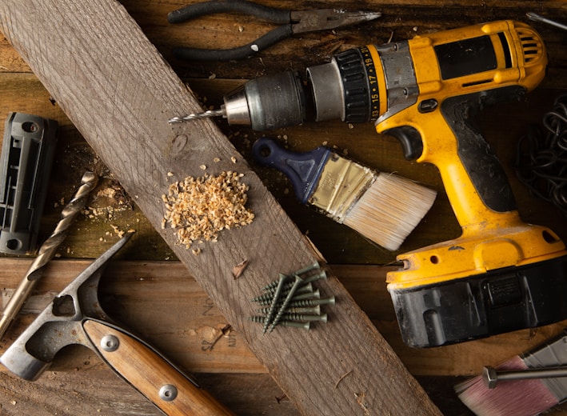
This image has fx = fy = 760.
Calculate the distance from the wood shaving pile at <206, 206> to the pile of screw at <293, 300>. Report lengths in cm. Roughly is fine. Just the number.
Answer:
10
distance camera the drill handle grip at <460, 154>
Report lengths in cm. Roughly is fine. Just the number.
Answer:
58
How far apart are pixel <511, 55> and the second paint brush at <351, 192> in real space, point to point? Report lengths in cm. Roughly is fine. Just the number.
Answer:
16
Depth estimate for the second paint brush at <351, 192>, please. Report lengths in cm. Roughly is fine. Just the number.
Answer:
62
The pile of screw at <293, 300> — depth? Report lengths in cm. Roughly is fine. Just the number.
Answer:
59
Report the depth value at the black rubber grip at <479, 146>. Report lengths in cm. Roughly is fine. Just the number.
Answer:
59
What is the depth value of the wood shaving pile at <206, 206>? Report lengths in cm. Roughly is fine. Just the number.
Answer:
59
